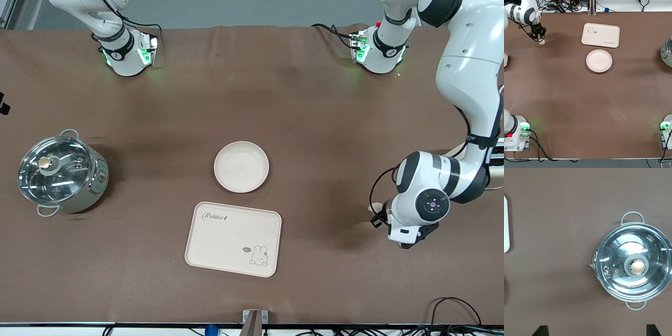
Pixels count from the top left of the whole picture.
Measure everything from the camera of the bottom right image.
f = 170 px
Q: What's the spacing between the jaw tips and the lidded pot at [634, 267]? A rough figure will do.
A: 30 cm.
